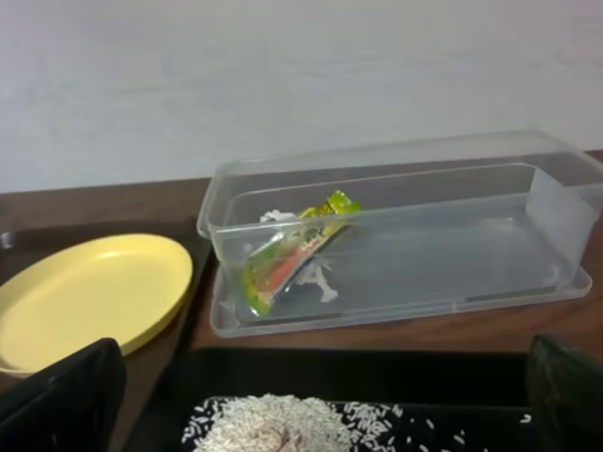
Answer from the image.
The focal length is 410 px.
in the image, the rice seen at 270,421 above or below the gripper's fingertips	Below
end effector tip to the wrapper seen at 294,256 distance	24.2 centimeters
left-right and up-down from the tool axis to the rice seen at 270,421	Left: 3.0 centimeters, down: 15.2 centimeters
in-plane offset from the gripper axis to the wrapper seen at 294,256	Left: 2.0 centimeters, down: 9.2 centimeters
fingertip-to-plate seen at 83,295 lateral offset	Left: 22.7 centimeters
